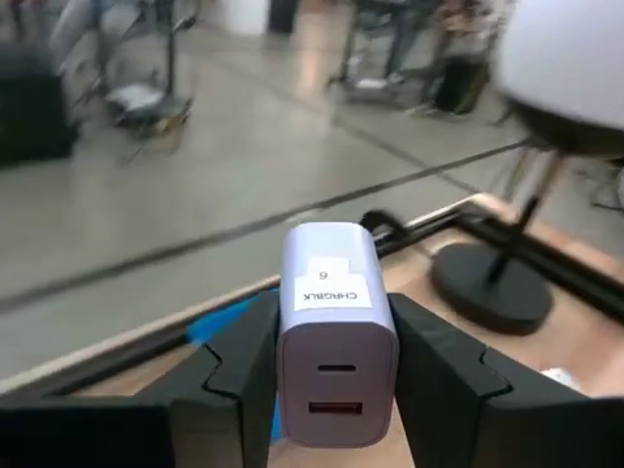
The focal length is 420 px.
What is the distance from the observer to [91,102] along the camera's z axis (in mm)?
2878

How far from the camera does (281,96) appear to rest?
3.967 meters

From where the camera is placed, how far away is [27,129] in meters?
2.075

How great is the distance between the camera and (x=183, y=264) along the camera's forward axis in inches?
68.37

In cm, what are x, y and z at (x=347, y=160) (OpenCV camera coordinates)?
(25.2, -52.4, 303.4)

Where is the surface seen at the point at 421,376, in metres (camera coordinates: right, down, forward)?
(0.021, 0.027, 0.080)

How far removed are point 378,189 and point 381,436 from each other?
270.3 cm

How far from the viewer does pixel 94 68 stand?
2.807 m

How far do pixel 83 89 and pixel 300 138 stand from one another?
5.073 feet

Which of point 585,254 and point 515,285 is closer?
point 515,285

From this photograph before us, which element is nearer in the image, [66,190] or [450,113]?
[66,190]

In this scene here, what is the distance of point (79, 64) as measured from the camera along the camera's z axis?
278.2 centimetres

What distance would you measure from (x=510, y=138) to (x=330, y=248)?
182.60 inches

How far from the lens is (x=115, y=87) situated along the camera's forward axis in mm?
2930

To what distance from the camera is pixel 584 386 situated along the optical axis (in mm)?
450

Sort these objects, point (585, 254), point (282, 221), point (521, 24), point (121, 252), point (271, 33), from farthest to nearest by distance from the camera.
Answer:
point (271, 33) → point (282, 221) → point (121, 252) → point (585, 254) → point (521, 24)

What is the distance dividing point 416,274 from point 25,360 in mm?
1241

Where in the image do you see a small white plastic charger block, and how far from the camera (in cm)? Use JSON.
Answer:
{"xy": [326, 332], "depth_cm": 8.6}
